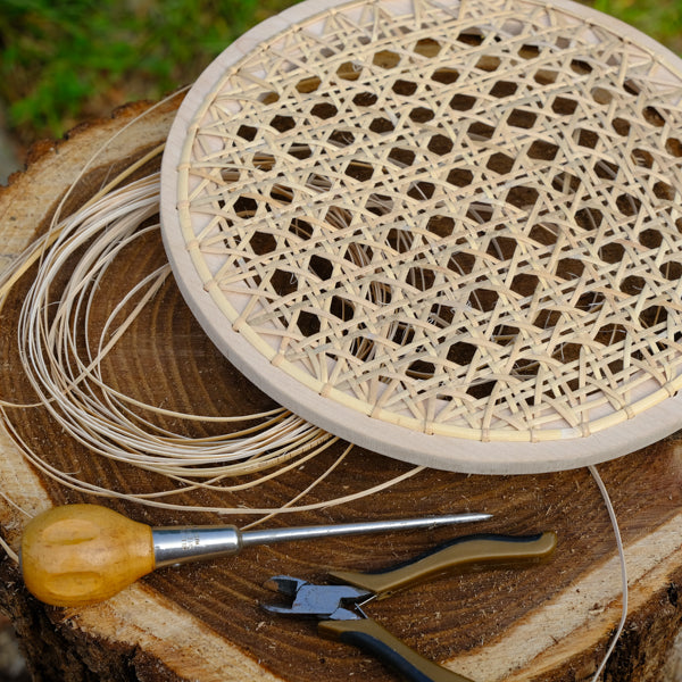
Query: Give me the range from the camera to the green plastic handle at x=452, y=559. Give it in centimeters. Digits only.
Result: 46.0
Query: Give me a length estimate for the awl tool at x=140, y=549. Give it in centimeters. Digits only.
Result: 15.4
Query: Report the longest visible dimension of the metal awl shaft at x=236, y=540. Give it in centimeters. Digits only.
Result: 11.2
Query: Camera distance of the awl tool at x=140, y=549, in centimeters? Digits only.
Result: 44.9
